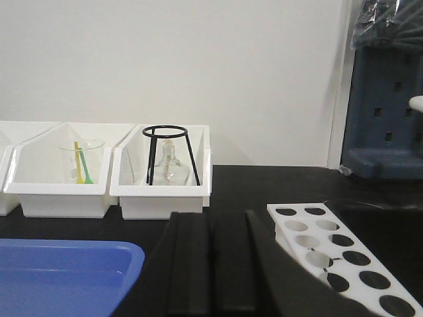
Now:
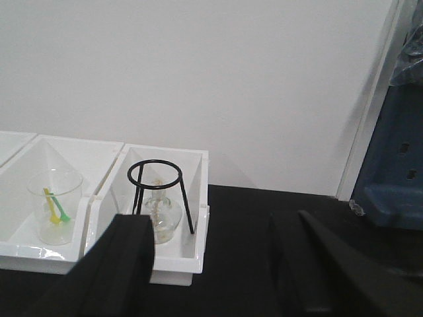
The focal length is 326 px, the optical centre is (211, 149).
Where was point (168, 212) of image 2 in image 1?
[178, 168]
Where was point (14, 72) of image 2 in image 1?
[42, 74]
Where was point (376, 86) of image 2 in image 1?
[344, 61]
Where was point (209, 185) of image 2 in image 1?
[212, 165]
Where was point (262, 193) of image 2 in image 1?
[259, 167]
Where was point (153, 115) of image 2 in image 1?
[159, 102]
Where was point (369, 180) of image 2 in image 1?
[352, 145]
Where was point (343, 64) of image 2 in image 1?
[314, 45]
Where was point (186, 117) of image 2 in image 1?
[188, 103]
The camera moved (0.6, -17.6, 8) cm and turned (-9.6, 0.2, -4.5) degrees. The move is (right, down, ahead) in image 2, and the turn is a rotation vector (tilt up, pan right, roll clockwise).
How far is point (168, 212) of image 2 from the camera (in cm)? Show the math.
Same point in image 1: (178, 168)
Lens distortion: small
With the camera's turn undone = (178, 168) rotated by (9.6, -0.2, 4.5) degrees = (177, 111)
Disparity in y = 111 - 212 = -101 px
Pixels from centre = 111 - 149 = -38 px
Depth = (focal length * move down - pixels from centre * move ahead) / disparity = (326 * (-17.6) - (-38) * 8) / (-101) = (-5737.6 - (-304)) / (-101) = -5433.6 / (-101) = 53.8 cm
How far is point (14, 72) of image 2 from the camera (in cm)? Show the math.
Same point in image 1: (42, 74)
Lens distortion: small
With the camera's turn undone = (42, 74) rotated by (9.6, -0.2, 4.5) degrees = (40, -1)
Disparity in y = -1 - 72 = -73 px
Pixels from centre = -1 - 149 = -150 px
Depth = (focal length * move down - pixels from centre * move ahead) / disparity = (326 * (-17.6) - (-150) * 8) / (-73) = (-5737.6 - (-1200)) / (-73) = -4537.6 / (-73) = 62.2 cm
